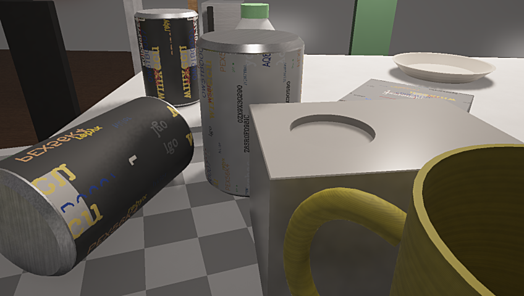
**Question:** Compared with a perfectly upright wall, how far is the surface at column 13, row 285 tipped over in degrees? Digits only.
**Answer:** 90

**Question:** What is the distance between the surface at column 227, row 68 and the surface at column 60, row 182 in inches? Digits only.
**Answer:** 4

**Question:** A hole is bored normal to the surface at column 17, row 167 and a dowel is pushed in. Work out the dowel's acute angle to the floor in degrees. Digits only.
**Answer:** 81

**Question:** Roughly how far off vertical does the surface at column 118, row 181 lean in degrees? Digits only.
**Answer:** 21

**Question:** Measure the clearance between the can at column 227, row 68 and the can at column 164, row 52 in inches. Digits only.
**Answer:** 6

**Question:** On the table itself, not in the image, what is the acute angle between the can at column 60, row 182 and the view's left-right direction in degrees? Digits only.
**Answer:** 70

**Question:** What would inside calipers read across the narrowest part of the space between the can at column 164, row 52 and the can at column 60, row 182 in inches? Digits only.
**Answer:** 6

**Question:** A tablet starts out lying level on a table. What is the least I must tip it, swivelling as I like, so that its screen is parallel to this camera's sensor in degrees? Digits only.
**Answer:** 63

